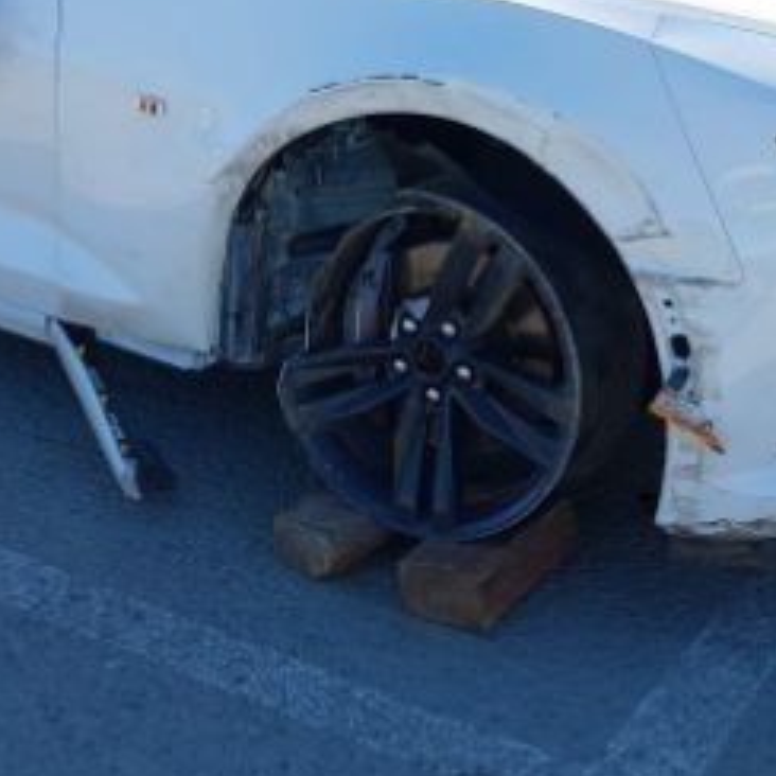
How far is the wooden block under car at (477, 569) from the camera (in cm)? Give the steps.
Opposite edges: (397, 591), (577, 539)
Real size ≈ 33.7 cm
Size in pixels = √((577 − 397)² + (591 − 539)²) = 187 px
Focal length ≈ 1660 px
Distance = focal length × real size / size in pixels = 1660 × 33.7 / 187 = 299.2 cm
